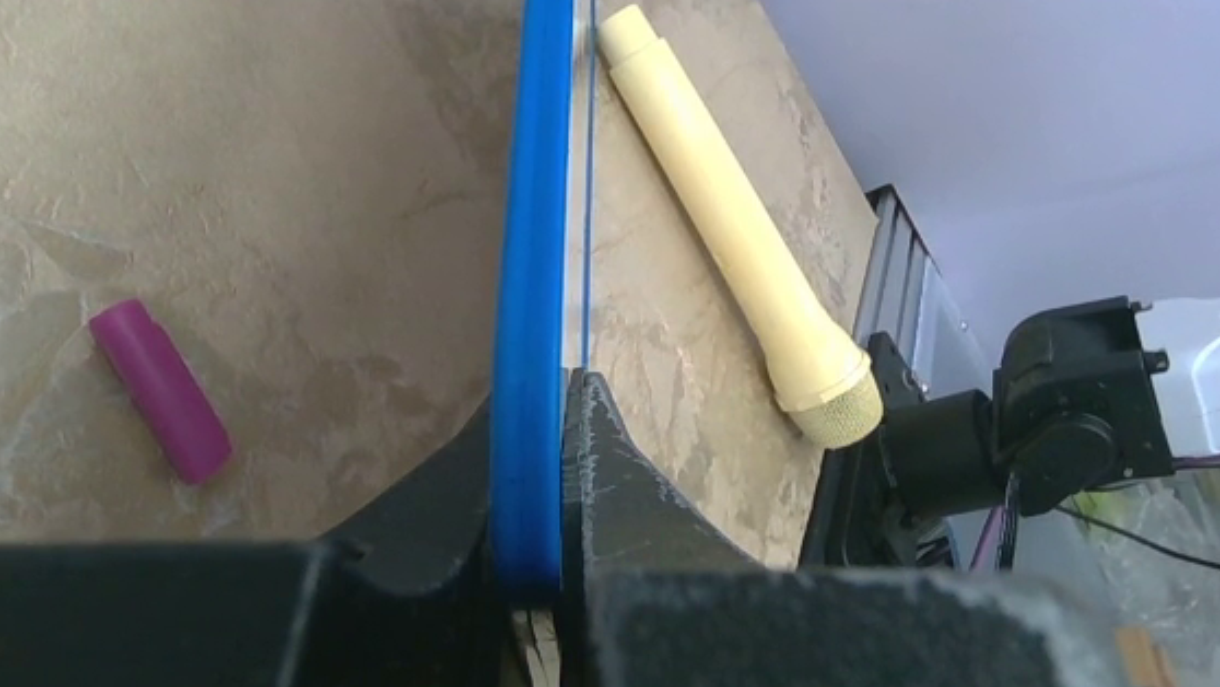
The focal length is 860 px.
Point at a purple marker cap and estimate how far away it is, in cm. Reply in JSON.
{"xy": [184, 423], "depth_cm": 18.2}
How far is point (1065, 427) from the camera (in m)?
0.39
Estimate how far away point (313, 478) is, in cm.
21.0
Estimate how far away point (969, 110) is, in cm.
65.5
